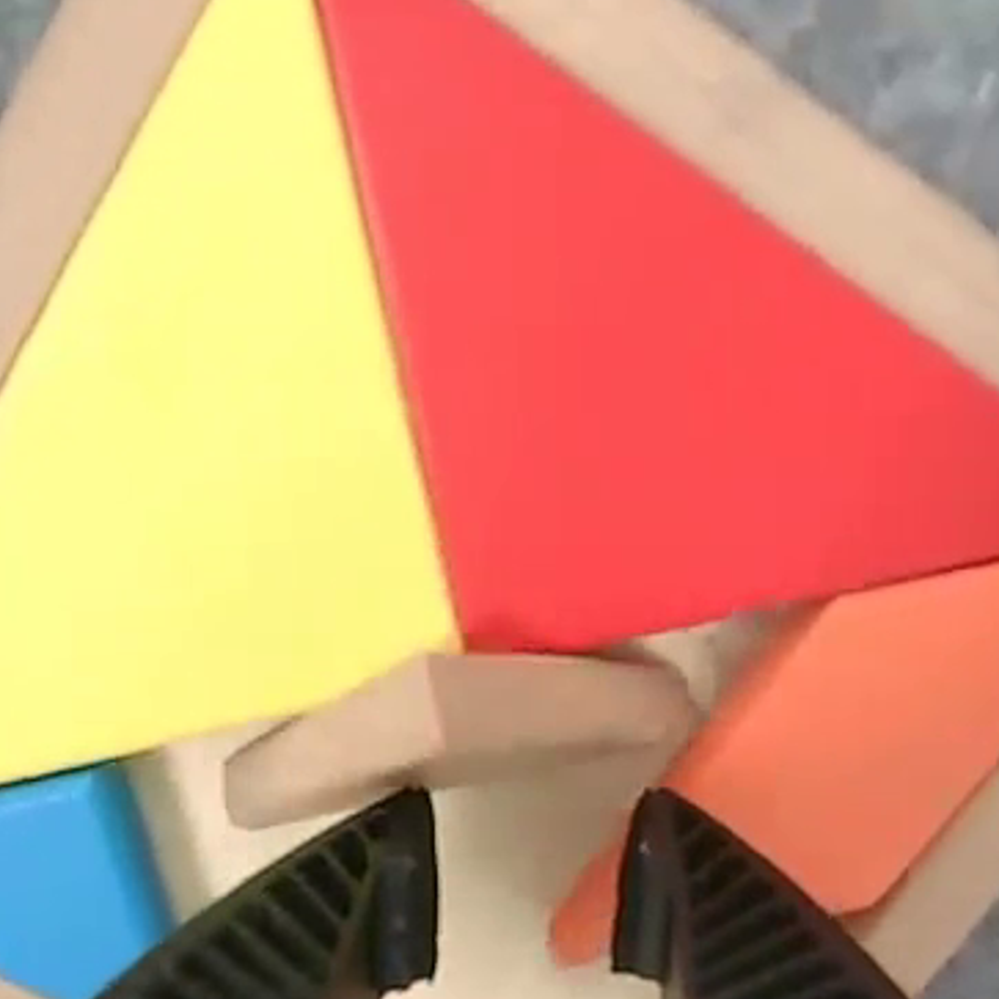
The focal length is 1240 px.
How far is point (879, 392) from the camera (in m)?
0.115
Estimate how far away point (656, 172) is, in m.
0.108
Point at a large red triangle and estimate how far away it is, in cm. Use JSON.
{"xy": [681, 427], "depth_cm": 11.5}
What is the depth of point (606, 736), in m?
0.121
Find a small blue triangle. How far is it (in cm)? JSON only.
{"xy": [20, 879], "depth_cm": 12.4}
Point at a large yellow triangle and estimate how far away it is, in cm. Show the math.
Position in the image: (177, 543)
Opposite edges: (6, 382), (454, 620)
Apparent span = √((454 - 6)² + (620 - 382)²) = 507 px
Physical span ≈ 4.5 cm
Depth = focal length · physical span / apparent span = 1240 · 4.5 / 507 = 11.0 cm
